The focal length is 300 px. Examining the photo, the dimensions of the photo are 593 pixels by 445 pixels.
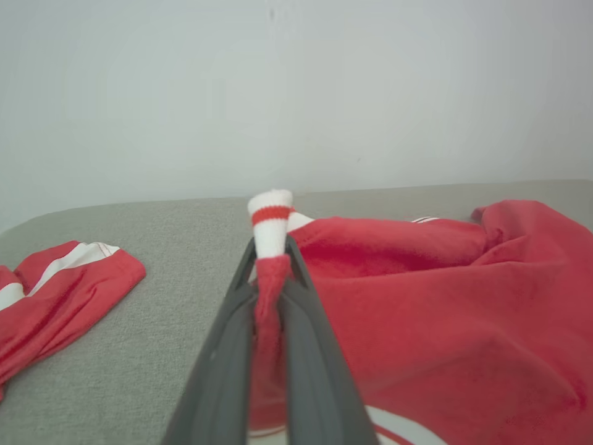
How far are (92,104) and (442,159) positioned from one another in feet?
2.268

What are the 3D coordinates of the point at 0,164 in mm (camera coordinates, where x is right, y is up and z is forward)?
(-534, 108, 477)

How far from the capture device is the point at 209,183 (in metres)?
0.584

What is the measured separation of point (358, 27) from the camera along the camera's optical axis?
52.0 centimetres

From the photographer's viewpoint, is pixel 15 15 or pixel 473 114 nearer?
pixel 15 15

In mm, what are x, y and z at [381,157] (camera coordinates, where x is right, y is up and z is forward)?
(175, 134, 639)

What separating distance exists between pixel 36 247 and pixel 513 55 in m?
0.856

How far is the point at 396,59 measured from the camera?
558mm

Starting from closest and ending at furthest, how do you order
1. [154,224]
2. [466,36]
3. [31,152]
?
[154,224], [31,152], [466,36]

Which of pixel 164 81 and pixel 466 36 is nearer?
pixel 164 81

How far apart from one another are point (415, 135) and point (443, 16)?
0.663ft

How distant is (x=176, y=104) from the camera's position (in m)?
0.507

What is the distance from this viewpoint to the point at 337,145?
607mm

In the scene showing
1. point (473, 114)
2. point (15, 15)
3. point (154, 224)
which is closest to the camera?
point (154, 224)

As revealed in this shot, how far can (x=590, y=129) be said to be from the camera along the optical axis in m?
0.720

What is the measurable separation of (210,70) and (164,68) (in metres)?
0.077

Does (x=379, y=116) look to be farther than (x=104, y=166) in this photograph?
Yes

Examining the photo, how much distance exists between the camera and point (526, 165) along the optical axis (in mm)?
729

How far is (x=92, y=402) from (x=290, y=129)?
0.509 m

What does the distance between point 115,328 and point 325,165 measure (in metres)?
0.491

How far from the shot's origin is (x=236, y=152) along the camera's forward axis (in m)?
0.568

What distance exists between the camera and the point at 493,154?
0.695 metres

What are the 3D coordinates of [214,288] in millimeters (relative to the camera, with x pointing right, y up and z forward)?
(-74, -61, 266)
